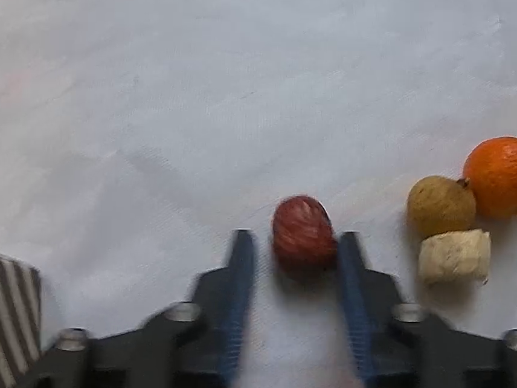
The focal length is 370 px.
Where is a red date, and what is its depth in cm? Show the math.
Location: (304, 237)
Edge pixels: (299, 195), (307, 275)
Apparent span = √((307 − 299)² + (275 − 195)²) = 80 px
Actual span ≈ 2.6 cm
Distance from the camera = focal length × actual span ÷ apparent span = 370 × 2.6 ÷ 80 = 12.0 cm
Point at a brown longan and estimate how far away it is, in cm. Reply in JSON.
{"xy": [440, 206], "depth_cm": 11.9}
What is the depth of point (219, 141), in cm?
14.2
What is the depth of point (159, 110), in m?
0.145
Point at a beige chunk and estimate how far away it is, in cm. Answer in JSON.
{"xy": [455, 258], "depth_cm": 11.0}
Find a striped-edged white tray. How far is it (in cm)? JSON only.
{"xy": [9, 310], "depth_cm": 8.9}
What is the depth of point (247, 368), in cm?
11.1
